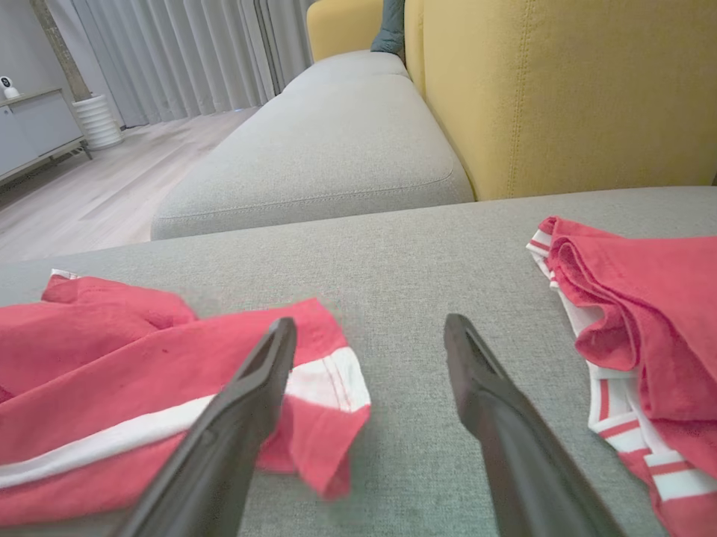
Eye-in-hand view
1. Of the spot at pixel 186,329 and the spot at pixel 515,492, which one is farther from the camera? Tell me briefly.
The spot at pixel 186,329, it's more distant.
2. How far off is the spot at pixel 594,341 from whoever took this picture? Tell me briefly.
The camera is 17.8 cm from the spot at pixel 594,341.
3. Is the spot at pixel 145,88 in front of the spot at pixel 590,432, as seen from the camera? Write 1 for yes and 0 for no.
0
